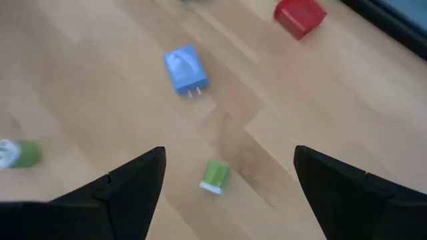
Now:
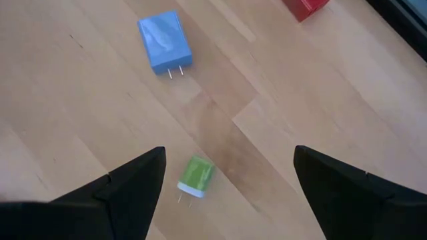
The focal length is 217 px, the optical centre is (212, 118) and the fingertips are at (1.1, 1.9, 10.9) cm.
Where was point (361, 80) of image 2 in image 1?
[361, 85]
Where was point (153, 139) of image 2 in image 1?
[179, 148]
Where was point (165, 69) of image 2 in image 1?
[186, 90]
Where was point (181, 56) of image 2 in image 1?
[198, 79]
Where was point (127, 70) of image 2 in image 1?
[157, 93]
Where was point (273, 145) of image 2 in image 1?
[281, 147]
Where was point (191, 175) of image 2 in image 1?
[211, 176]
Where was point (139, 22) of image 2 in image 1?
[164, 55]
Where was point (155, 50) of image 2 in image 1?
[177, 76]
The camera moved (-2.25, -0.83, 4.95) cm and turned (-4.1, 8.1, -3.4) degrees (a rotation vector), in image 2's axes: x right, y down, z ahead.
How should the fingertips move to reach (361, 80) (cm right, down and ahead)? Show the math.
Same point in image 1: (361, 85)
Lens distortion: small
With the camera's turn undone = (361, 85) rotated by (4.1, -8.1, 3.4) degrees = (323, 80)
Parallax in x = 323 - 361 = -38 px
Pixels from centre = 323 - 212 = 111 px
Depth = (focal length * move right - pixels from centre * move ahead) / parallax = (217 * (-2.25) - 111 * 4.95) / (-38) = (-488.25 - 549.45) / (-38) = -1037.7 / (-38) = 27.3 cm
Right of the camera: about 18.9 cm
Down from the camera: about -4.9 cm
From the fingertips = (right, down, depth) - fingertips = (18.9, -4.9, 27.3) - (1.1, 1.9, 10.9) = (17.8, -6.8, 16.4) cm
Between the fingers? no
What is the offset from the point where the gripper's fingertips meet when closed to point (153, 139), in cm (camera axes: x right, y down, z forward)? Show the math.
Same point in image 1: (179, 148)
Lens distortion: small
With the camera's turn undone = (179, 148) rotated by (4.1, -8.1, 3.4) degrees = (146, 130)
Parallax in y = 130 - 139 = -9 px, too small to triangulate
Depth: about 24.5 cm
Right of the camera = (x - centre x) * depth / focal length = (153 - 212) * 24.5 / 217 = -6.7 cm
Down from the camera = (y - centre y) * depth / focal length = (139 - 118) * 24.5 / 217 = 2.4 cm
From the fingertips = (right, down, depth) - fingertips = (-6.7, 2.4, 24.5) - (1.1, 1.9, 10.9) = (-7.8, 0.5, 13.6) cm
Between the fingers? no
